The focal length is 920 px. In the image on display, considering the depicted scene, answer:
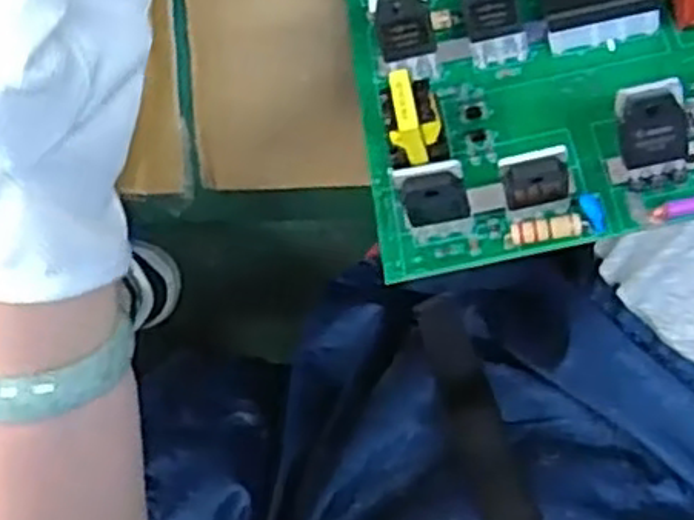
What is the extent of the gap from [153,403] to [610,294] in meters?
0.256

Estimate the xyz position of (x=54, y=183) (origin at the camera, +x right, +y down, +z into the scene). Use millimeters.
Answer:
(-80, -22, 260)

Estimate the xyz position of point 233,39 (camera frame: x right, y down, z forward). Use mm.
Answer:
(-38, -75, 312)

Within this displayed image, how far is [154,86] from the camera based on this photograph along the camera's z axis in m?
0.319

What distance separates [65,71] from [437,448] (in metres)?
0.286

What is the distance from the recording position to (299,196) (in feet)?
1.080

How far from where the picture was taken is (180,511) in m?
0.474

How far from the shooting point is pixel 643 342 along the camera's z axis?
0.443m

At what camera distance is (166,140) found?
323mm

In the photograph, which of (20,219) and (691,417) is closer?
(20,219)

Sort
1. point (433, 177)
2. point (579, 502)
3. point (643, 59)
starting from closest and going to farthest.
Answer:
1. point (433, 177)
2. point (643, 59)
3. point (579, 502)

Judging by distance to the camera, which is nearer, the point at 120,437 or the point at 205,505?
the point at 120,437

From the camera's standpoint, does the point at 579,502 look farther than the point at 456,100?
Yes

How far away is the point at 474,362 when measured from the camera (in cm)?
47.1

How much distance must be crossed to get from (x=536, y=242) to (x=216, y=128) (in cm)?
14.0

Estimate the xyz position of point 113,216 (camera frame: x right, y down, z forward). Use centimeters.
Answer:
(-7.5, -1.5, 30.4)

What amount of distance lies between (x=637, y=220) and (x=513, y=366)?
263mm

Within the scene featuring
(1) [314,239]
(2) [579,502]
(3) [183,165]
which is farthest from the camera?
(1) [314,239]

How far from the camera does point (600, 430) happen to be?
44.7 centimetres

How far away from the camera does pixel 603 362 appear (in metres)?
0.442

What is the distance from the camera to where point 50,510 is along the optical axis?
1.029ft

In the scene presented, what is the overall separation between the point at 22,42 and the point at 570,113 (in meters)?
0.137

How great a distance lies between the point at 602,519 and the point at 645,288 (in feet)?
0.374
